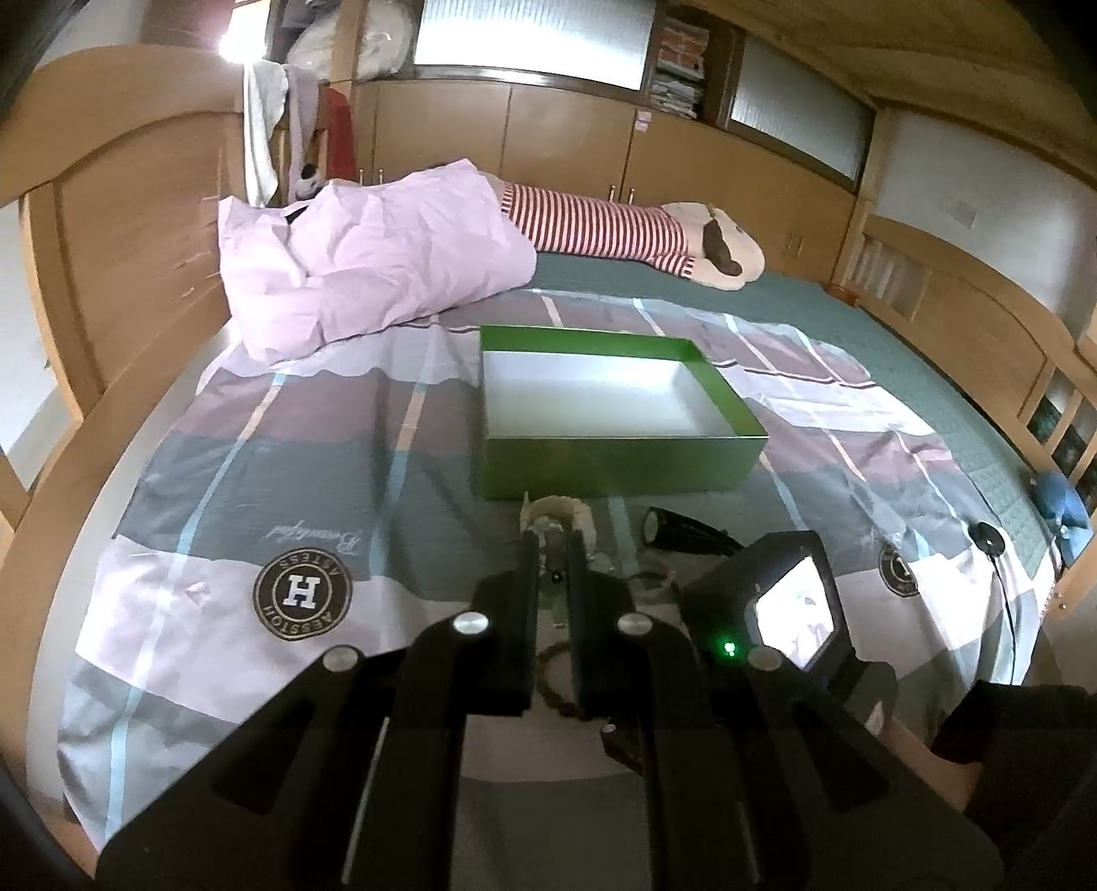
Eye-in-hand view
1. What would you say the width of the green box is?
About 0.289 metres
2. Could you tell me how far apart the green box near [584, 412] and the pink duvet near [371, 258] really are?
About 0.381 metres
